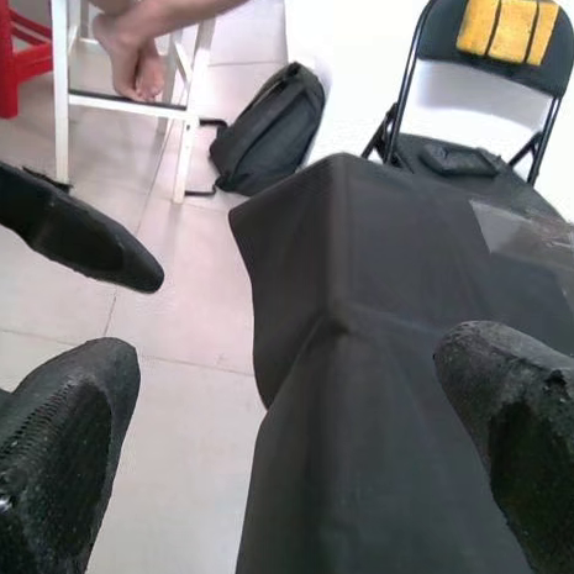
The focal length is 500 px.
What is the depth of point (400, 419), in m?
0.230
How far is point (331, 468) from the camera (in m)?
0.203
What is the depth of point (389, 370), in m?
0.249
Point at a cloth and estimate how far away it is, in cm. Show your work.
Position in the image: (510, 31)
Opposite edges: (463, 23), (550, 34)
Apparent span = sqrt((550 - 463)^2 + (34 - 23)^2) = 88 px
Physical span ≈ 21.6 cm
Depth = focal length * physical span / apparent span = 500 * 21.6 / 88 = 122.7 cm
